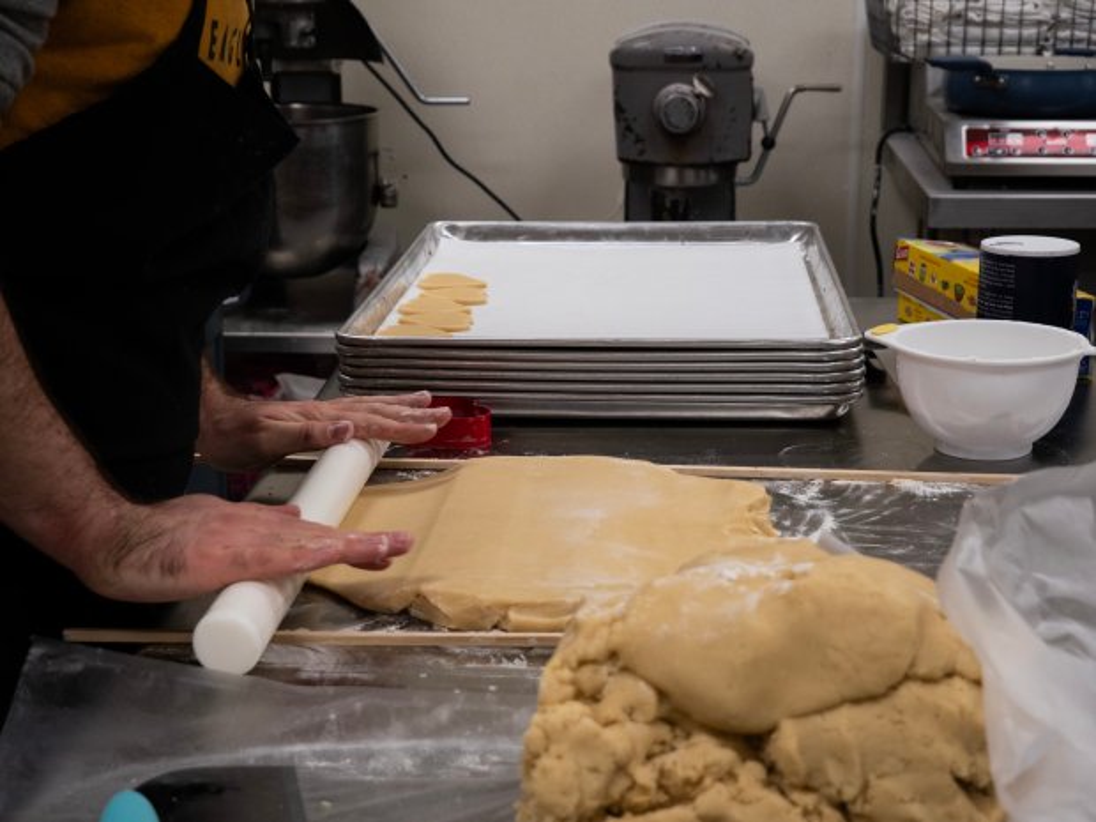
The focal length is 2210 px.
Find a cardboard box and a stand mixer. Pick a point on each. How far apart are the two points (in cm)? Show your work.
Cardboard box: pixel (936, 313), depth ≈ 289.8 cm
Stand mixer: pixel (688, 121), depth ≈ 362.1 cm
Offset across the image ≈ 44.5 cm
Depth offset = 362.1 - 289.8 = 72.3 cm
Straight-line distance = √(offset across the image² + depth offset²) = √(44.5² + 72.3²) = 84.9 cm
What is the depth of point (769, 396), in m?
2.628
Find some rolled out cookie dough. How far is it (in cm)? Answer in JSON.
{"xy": [541, 538], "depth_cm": 227.2}
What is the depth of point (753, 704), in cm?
179.3
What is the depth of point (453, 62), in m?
4.347
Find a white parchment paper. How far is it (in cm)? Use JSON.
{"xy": [633, 290], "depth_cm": 295.1}
